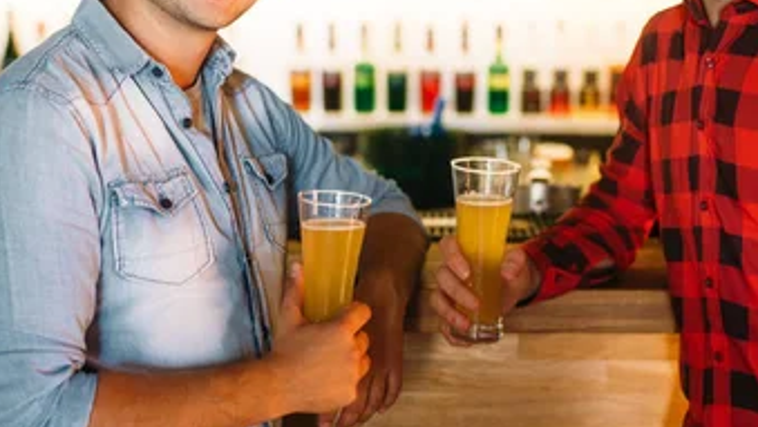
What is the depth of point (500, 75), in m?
3.824
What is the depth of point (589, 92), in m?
3.865
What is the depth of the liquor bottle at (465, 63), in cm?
375.4
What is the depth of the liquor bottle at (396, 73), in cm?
376.2
